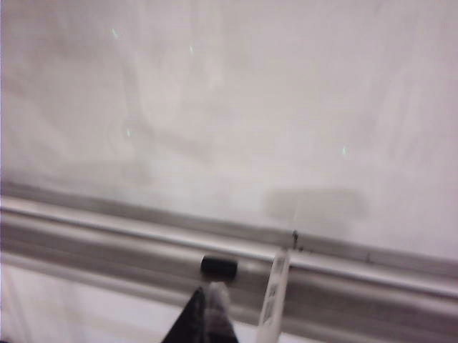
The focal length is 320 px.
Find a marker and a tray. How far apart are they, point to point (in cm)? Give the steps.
Marker: at (274, 292), depth ≈ 25.6 cm
Tray: at (107, 232), depth ≈ 35.8 cm
Offset in the image plane ≈ 17.2 cm
Depth offset = 35.8 − 25.6 = 10.2 cm
Straight-line distance = √(offset in the image plane² + depth offset²) = √(17.2² + 10.2²) = 20.0 cm
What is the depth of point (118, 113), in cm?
29.3
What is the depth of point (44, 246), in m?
0.340
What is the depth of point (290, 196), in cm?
28.3
